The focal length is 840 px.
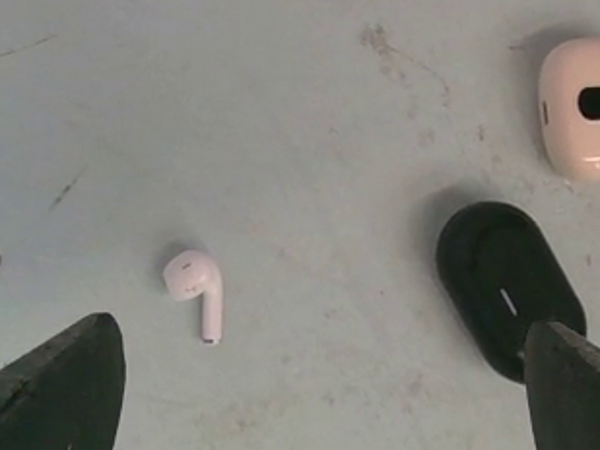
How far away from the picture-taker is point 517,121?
12.27 inches

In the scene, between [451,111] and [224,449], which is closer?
[224,449]

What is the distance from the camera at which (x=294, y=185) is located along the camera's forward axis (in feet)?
0.961

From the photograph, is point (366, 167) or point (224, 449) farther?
point (366, 167)

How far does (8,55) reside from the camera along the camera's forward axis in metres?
0.281

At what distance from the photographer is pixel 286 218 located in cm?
29.1

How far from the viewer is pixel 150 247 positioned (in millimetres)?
282

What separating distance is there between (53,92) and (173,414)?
114mm

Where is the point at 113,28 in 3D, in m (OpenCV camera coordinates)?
(-0.063, -0.067, 0.288)

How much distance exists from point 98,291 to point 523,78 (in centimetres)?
17.4

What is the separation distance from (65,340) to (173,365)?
14.8 centimetres

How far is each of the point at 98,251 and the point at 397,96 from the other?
119mm

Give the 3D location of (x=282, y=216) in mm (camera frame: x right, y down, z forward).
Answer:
(-6, -3, 291)

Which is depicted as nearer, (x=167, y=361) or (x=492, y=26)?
(x=167, y=361)

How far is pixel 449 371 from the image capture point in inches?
11.60

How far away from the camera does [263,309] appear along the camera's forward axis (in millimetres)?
286

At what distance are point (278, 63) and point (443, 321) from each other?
109 millimetres

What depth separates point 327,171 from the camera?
0.296 m

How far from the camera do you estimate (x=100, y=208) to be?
0.280 meters

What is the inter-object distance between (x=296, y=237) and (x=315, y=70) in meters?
0.061

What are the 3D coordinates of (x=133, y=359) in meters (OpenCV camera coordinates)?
(-0.055, 0.044, 0.276)
